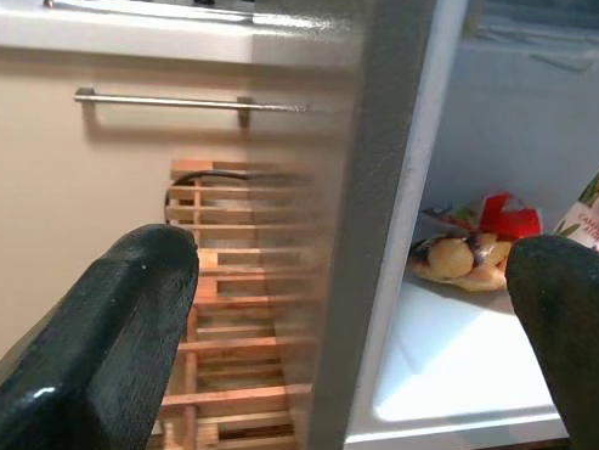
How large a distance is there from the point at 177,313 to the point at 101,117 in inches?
22.00

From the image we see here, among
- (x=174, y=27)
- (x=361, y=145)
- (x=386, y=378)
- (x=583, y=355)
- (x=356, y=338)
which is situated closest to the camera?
(x=583, y=355)

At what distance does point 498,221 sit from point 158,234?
303 mm

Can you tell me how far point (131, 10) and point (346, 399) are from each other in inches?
20.18

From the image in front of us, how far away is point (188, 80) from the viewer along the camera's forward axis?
1.898ft

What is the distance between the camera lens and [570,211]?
363mm

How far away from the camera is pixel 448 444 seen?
284 mm

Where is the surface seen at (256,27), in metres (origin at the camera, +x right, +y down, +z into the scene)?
(-0.046, -0.211, 0.518)

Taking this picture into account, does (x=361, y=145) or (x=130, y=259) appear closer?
(x=130, y=259)

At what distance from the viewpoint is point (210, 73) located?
576mm

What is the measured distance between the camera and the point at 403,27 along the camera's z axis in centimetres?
15.8

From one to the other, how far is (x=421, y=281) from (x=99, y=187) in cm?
44.4

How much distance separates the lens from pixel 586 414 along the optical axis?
0.249 feet

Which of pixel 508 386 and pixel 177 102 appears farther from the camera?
pixel 177 102

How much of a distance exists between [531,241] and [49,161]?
624 mm

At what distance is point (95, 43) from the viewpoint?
0.536m

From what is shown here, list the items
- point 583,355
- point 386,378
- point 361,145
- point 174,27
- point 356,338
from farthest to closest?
point 174,27 > point 386,378 > point 356,338 > point 361,145 > point 583,355

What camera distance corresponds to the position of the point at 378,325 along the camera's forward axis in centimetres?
23.4

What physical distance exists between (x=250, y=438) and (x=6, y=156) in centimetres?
47.3

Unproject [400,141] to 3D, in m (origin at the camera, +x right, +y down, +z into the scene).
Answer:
(0.038, -0.031, 0.182)

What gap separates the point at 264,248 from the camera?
419 mm

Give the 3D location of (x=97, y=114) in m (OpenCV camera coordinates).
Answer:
(-0.238, -0.130, 0.585)

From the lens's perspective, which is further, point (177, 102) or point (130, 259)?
point (177, 102)
